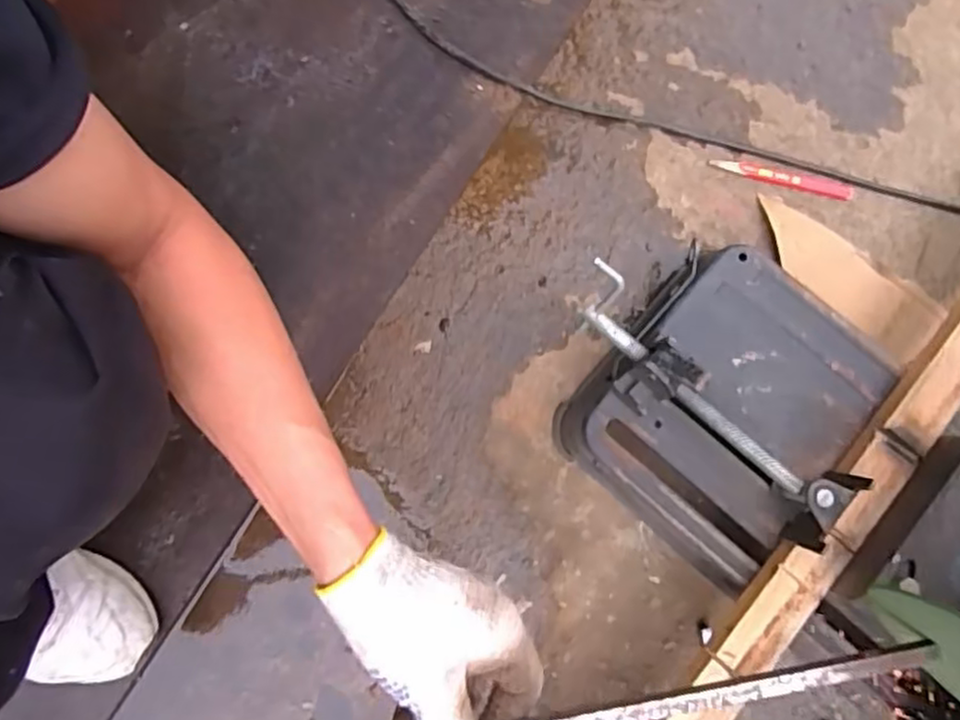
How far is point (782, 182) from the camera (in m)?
0.721
